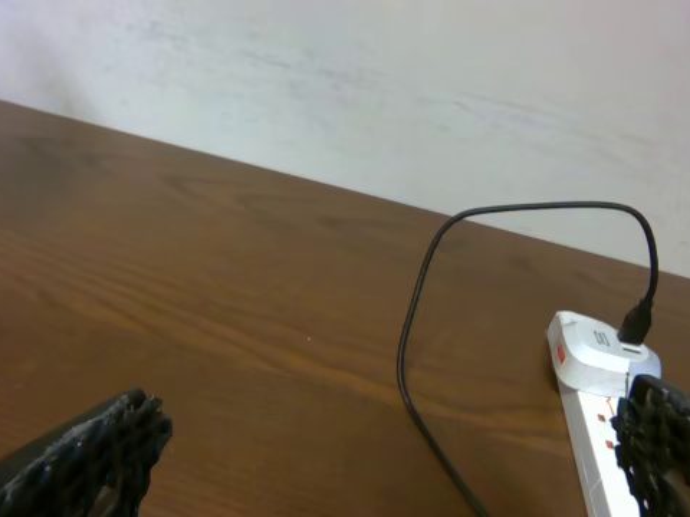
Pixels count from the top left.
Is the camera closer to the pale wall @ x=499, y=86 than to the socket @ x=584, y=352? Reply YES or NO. NO.
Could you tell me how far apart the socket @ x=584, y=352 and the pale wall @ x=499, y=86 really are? 31.5 cm.
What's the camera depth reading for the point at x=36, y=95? 67.3 cm.
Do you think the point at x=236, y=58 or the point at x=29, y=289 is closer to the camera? The point at x=29, y=289.
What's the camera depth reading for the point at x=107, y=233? 44.8 cm.
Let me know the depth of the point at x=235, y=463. 26.8 cm.
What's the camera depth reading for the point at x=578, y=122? 49.4 cm.
